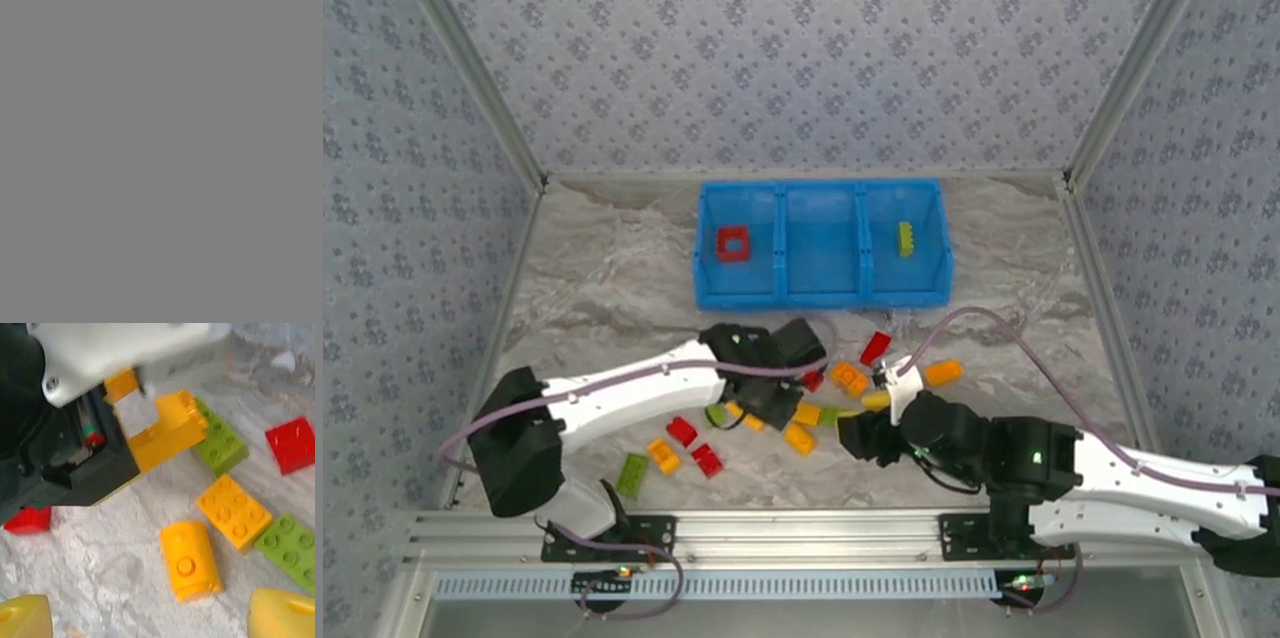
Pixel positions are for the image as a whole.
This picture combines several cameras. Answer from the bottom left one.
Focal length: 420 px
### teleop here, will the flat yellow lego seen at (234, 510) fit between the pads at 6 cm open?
yes

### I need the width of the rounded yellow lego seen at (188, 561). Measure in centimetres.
about 3.4 cm

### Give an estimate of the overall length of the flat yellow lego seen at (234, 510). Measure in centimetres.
about 4.9 cm

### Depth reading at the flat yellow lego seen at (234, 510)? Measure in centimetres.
about 29.1 cm

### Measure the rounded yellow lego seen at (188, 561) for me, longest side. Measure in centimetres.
about 5.0 cm

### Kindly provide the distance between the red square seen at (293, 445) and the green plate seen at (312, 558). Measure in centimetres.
about 7.9 cm

